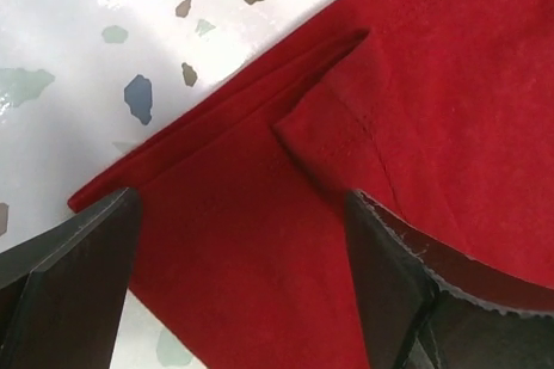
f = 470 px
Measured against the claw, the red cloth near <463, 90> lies right.
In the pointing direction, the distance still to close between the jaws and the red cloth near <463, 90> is 6 cm.
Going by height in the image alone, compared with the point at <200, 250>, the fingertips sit higher.
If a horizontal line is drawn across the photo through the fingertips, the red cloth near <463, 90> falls above it.
